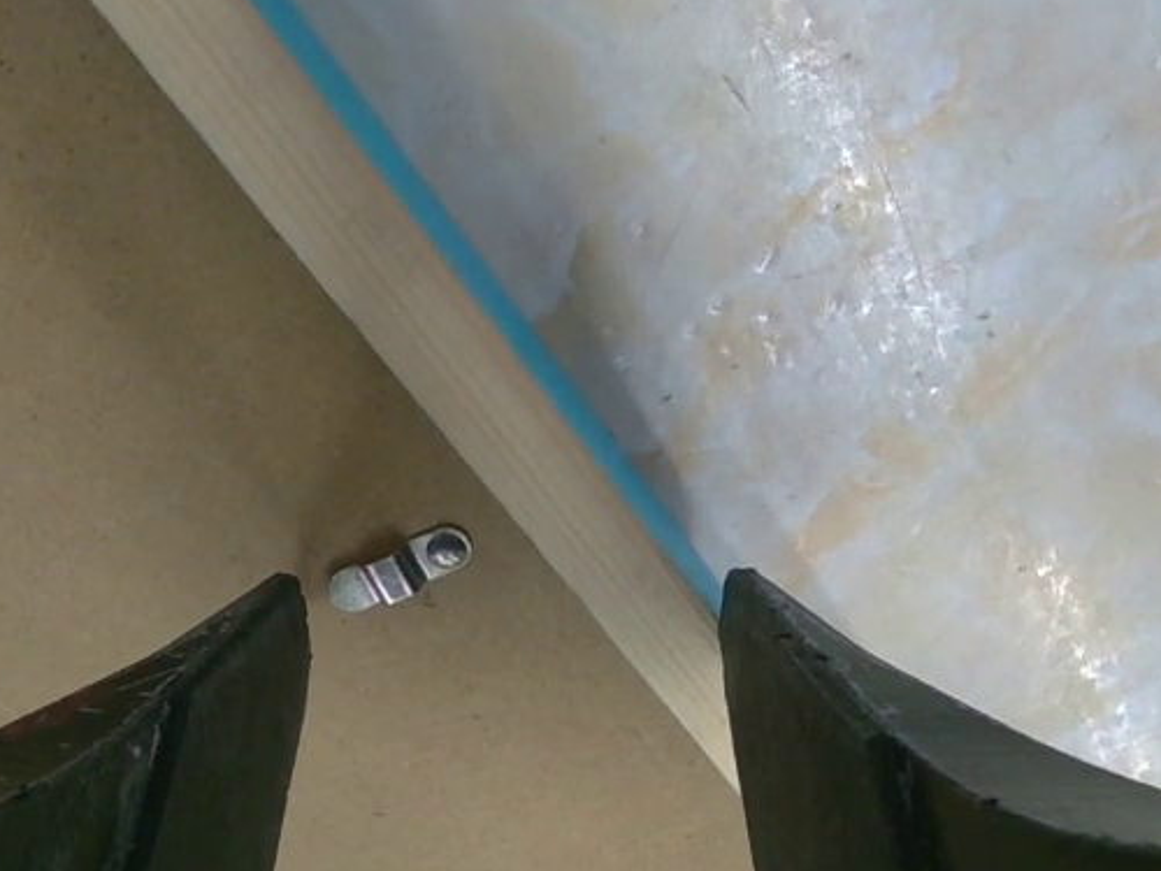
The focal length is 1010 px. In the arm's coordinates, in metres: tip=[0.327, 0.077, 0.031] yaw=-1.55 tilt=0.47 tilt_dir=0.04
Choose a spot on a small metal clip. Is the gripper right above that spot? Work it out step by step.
Small metal clip: at (377, 584)
Spot straight below the gripper: (514, 558)
Error right in the picture ≈ -0.021 m
Error up in the picture ≈ -0.003 m
Picture right, in the arm's axes = (cos(yaw), sin(yaw)) = (cos(-1.55), sin(-1.55)) = (0.021, -1.000)
Picture up, in the arm's axes = (-sin(yaw), cos(yaw)) = (1.000, 0.021)
Move = error right × picture right + error up × picture up = -0.021 × (0.021, -1.000) + (-0.003) × (1.000, 0.021) = (-0.003, 0.021) m
Target = tip + move = (0.327, 0.077) + (-0.003, 0.021) = (0.324, 0.098) m
Length of the move = √((-0.003)² + 0.021²) = 0.021 m
Lined up (within 0.02 m)? 0.021 ≥ 0.02, so no
